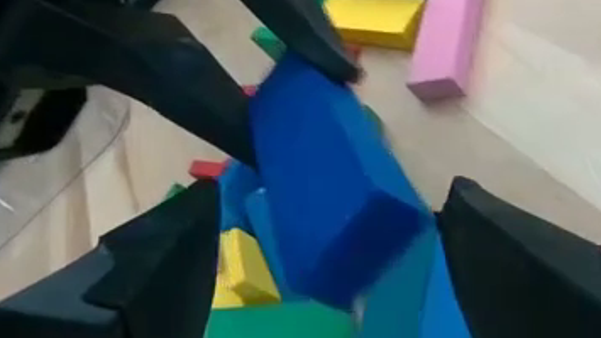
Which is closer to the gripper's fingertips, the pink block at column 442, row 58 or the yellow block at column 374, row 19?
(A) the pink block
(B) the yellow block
A
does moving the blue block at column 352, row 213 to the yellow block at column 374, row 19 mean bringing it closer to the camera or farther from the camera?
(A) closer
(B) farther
B
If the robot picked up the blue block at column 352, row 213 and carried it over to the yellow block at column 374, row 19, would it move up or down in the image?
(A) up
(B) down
A
